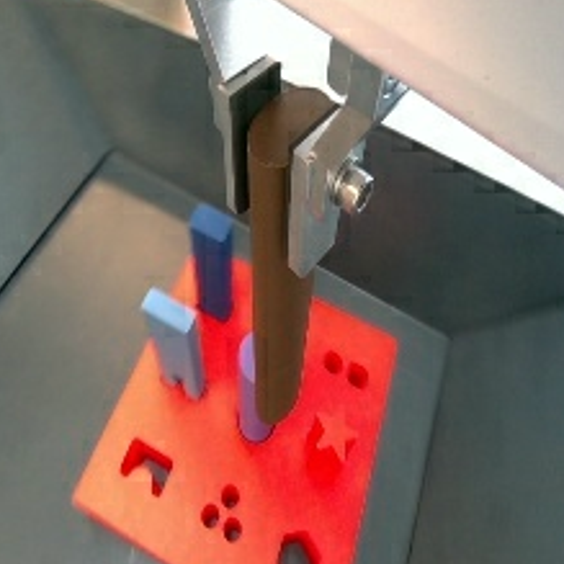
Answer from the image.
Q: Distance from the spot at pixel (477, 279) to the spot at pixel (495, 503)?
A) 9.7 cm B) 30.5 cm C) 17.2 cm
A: C) 17.2 cm
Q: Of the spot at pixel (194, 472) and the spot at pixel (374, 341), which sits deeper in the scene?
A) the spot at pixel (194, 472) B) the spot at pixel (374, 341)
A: B) the spot at pixel (374, 341)
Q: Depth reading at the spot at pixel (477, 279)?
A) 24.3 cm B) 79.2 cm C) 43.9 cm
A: C) 43.9 cm
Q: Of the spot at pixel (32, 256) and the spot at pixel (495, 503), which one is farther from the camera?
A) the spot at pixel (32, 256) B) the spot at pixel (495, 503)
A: A) the spot at pixel (32, 256)
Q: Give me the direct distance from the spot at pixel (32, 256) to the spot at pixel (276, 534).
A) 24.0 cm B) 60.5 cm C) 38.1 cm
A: C) 38.1 cm
